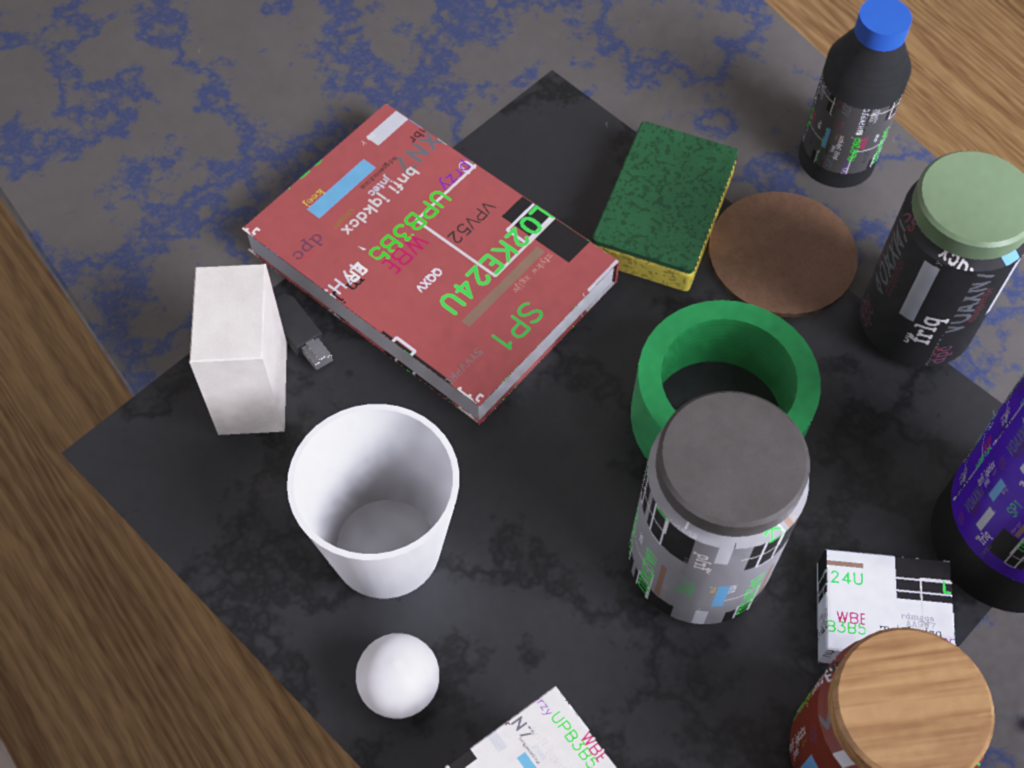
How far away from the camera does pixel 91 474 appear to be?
30.36 inches

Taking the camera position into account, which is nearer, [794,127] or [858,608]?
[858,608]

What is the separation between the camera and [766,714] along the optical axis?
27.85 inches

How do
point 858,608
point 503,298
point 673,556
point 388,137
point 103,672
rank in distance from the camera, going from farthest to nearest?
point 103,672
point 388,137
point 503,298
point 858,608
point 673,556

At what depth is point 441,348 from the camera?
0.79m

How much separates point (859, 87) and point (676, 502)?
31.4 cm

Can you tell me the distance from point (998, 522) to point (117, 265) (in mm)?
536

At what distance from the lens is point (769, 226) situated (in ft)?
2.81

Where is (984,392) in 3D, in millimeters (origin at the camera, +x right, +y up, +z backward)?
(281, -5, -803)

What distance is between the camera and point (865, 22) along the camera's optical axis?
0.77 meters

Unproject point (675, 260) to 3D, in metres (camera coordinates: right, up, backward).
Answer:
(0.099, 0.075, -0.815)

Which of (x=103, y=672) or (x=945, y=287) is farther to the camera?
(x=103, y=672)

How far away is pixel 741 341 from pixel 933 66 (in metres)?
1.49

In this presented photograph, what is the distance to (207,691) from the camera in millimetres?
1612

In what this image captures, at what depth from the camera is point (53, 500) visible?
1.73 meters

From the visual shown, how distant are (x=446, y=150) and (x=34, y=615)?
1058 millimetres

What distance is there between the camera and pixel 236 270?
738 mm
